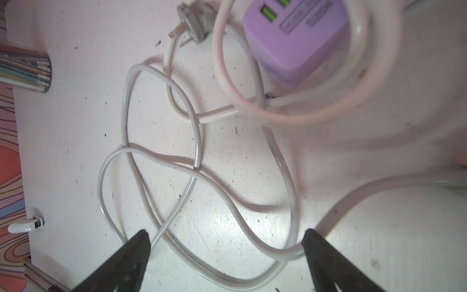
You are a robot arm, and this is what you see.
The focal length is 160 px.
<question>How far in the gripper's pointing direction does the purple power strip near (295,37) lie beyond the fingertips in inches? Reply in plain English.</question>
<answer>1.7in or so.</answer>
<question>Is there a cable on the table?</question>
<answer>Yes, a long pale cable is looped across the table.</answer>
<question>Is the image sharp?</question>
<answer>No, it looks somewhat soft and blurry, especially near the top.</answer>
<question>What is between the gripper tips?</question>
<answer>A pale cable</answer>
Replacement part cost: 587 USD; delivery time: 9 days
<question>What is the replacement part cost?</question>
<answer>587 USD</answer>
<question>Is the purple power strip near (295,37) left or right of the gripper, and by how much in inches? Reply in plain English.</question>
<answer>Around 1.5in to the right.</answer>
